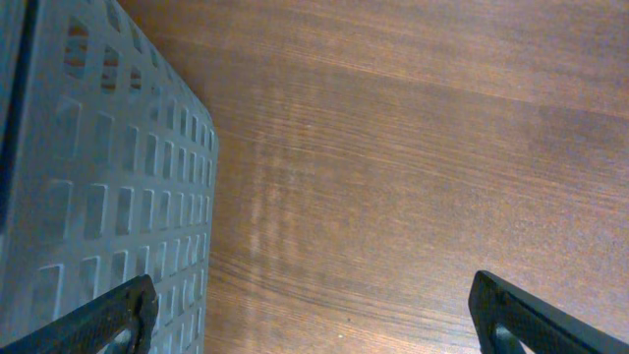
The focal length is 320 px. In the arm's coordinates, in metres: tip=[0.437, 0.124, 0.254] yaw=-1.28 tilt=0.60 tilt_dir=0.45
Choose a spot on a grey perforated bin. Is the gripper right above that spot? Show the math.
Grey perforated bin: at (108, 198)
Going straight down, the gripper lands at: (340, 239)
Gap right in the picture ≈ -0.115 m
Gap up in the picture ≈ 0.031 m
Picture right, in the arm's axes = (cos(yaw), sin(yaw)) = (cos(-1.28), sin(-1.28)) = (0.287, -0.958)
Picture up, in the arm's axes = (-sin(yaw), cos(yaw)) = (0.958, 0.287)
Move = gap right × picture right + gap up × picture up = -0.115 × (0.287, -0.958) + 0.031 × (0.958, 0.287) = (-0.003, 0.119) m
Target = tip + move = (0.437, 0.124) + (-0.003, 0.119) = (0.434, 0.243) m
Distance to move = √((-0.003)² + 0.119²) = 0.119 m
Lined up (within 0.02 m)? 0.119 ≥ 0.02, so no
